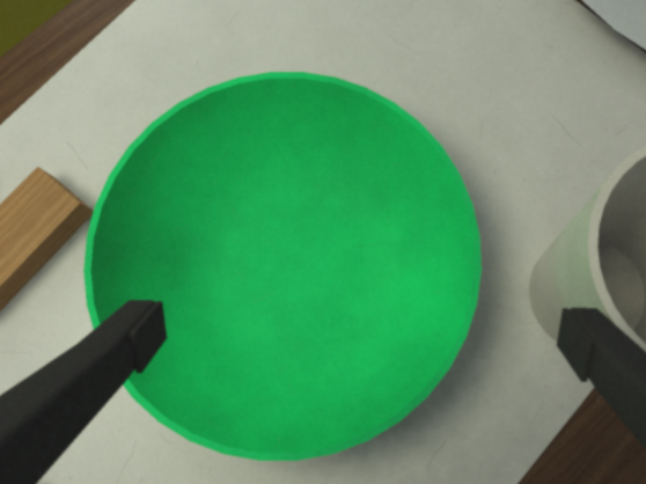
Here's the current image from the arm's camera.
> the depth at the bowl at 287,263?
25.9 centimeters
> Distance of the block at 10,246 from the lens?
25.7 centimeters
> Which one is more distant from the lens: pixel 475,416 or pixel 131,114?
Pixel 131,114
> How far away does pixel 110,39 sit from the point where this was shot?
29.6 centimeters
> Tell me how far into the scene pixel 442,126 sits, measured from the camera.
27.5 centimeters
